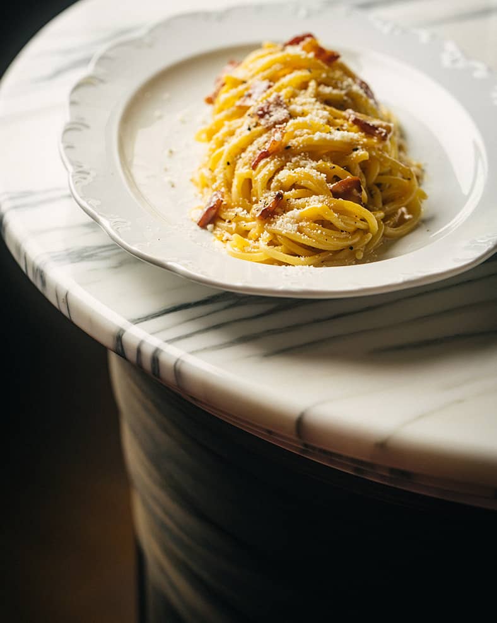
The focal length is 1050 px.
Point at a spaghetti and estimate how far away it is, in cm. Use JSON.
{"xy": [303, 160], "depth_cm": 60.3}
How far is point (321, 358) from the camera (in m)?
0.51
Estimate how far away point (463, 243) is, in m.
0.54
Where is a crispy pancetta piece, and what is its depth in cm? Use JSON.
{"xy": [370, 125], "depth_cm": 61.7}
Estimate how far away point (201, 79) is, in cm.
72.7
